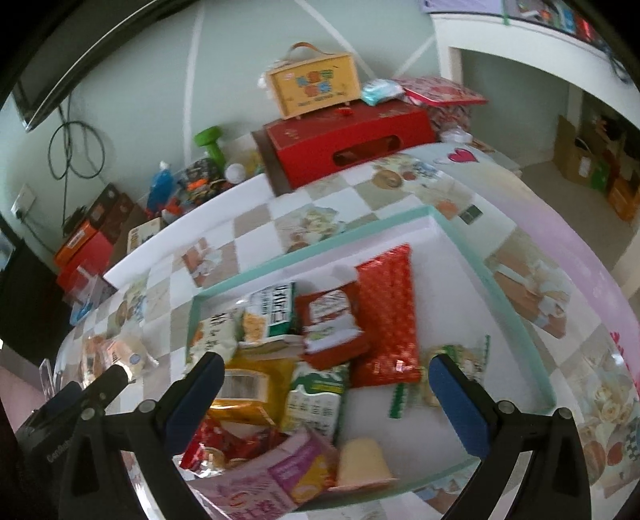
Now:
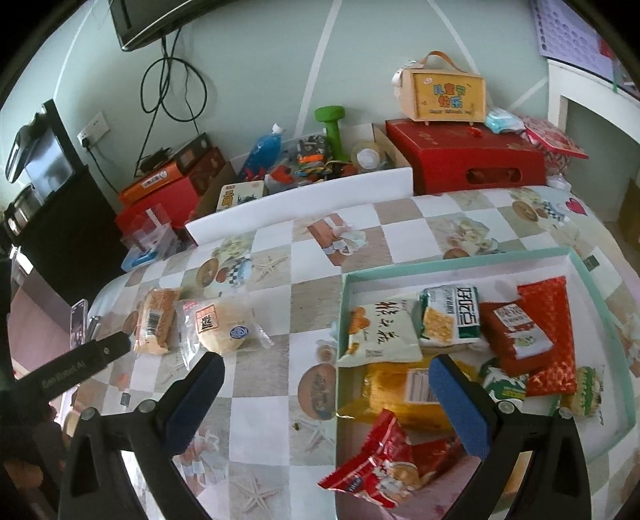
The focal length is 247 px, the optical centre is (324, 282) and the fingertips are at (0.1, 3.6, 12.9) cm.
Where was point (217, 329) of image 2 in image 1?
[121, 359]
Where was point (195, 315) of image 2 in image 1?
[108, 352]
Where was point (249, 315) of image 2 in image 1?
[140, 344]
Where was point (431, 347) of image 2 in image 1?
[248, 348]
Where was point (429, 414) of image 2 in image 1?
[240, 409]
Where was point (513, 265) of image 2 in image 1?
[355, 244]
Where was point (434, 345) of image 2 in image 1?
[248, 346]
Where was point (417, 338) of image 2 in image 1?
[235, 342]
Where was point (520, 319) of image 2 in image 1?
[334, 306]
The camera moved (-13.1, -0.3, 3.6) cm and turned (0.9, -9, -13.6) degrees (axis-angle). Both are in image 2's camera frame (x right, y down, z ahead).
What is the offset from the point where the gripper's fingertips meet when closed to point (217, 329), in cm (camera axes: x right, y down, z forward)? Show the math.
Match in image 1: (121, 359)
Lens distortion: too large to triangulate
Depth ≈ 22.2 cm
Right of the camera ≈ -10.4 cm
Down from the camera ≈ 4.6 cm
Offset = (right, down, depth) - fingertips = (-10.4, 4.6, 22.2) - (0.1, 3.6, 12.9) = (-10.5, 1.0, 9.3) cm
Is that point where the fingertips would close? no
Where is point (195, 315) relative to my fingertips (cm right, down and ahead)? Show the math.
Match in image 1: (108, 352)
Lens distortion: too large to triangulate
Depth ≈ 23.0 cm
Right of the camera ≈ -13.4 cm
Down from the camera ≈ 3.4 cm
Offset = (right, down, depth) - fingertips = (-13.4, 3.4, 23.0) - (0.1, 3.6, 12.9) = (-13.5, -0.2, 10.1) cm
Is that point where the fingertips would close? no
